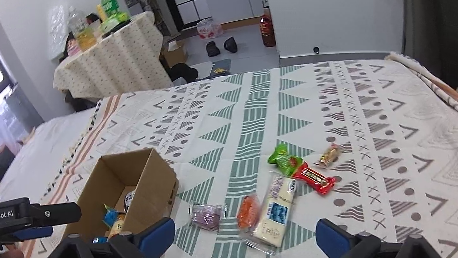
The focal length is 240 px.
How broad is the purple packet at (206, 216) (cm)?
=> Roughly 4.8 cm.
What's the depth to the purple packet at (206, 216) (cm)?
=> 35.8 cm.
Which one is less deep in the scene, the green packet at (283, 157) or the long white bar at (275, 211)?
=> The long white bar is in front.
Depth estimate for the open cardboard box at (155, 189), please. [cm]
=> Approximately 36.0 cm.
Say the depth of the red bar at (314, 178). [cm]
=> I'd estimate 36.7 cm.
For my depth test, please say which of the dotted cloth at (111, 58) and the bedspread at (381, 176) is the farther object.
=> The more distant is the dotted cloth.
